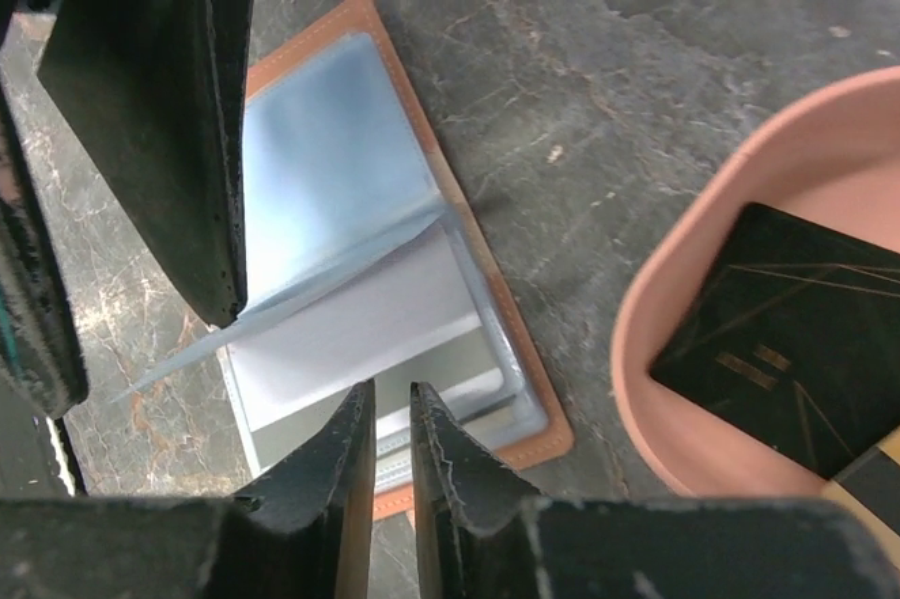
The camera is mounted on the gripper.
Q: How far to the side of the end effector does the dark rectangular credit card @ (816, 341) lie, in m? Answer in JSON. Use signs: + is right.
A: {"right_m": 0.110}
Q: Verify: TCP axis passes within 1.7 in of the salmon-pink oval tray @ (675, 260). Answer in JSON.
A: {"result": false}
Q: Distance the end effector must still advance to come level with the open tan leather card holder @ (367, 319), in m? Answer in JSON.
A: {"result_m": 0.033}
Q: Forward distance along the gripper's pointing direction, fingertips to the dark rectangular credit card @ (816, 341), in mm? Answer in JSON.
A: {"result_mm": 11}
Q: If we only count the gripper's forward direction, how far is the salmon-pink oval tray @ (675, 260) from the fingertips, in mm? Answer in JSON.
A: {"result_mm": 15}
